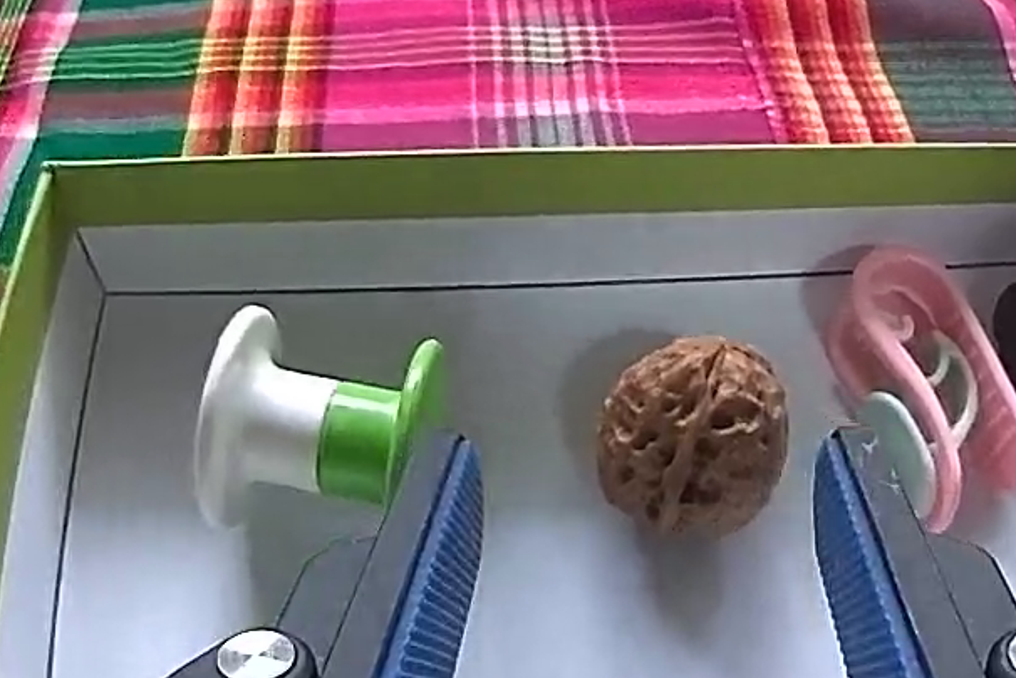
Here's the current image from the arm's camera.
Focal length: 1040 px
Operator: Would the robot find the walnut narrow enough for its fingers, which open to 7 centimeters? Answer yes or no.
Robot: Yes.
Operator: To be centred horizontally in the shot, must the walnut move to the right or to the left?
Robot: Left.
